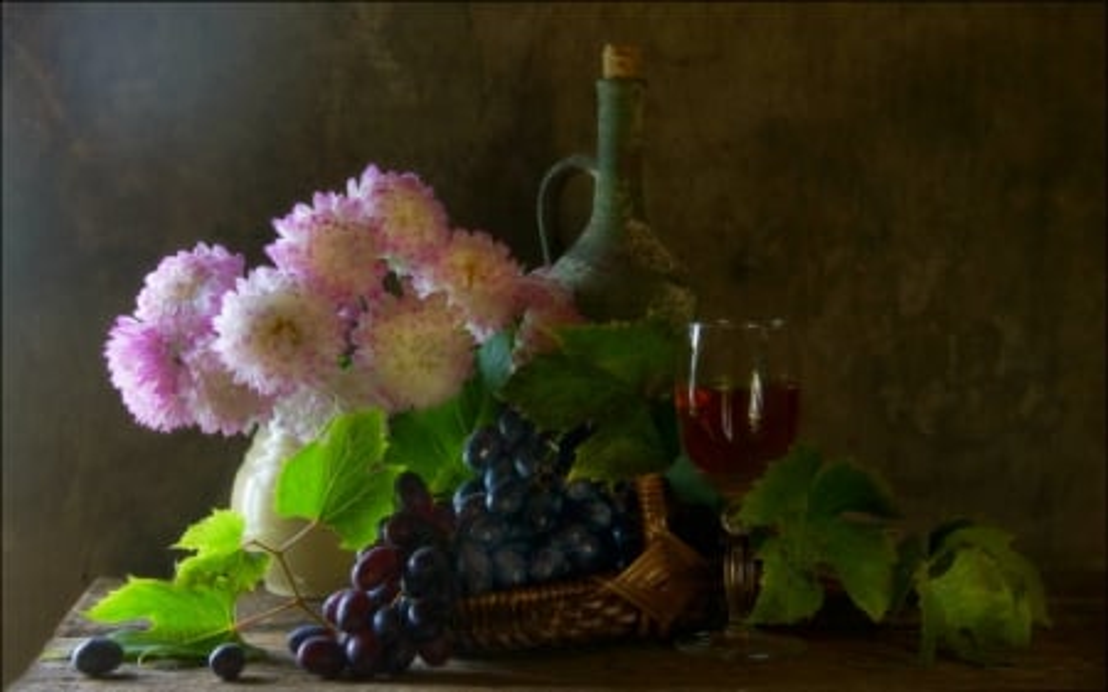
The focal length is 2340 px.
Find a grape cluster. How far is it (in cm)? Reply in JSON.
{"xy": [390, 597], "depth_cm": 114.6}
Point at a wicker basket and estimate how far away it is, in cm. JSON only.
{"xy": [597, 597], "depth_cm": 118.4}
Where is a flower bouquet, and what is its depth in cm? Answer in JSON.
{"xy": [328, 318], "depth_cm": 119.0}
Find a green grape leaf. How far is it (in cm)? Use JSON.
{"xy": [185, 594], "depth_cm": 116.8}
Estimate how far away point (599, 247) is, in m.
1.374
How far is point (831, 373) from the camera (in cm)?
156.4
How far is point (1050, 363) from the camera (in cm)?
157.5
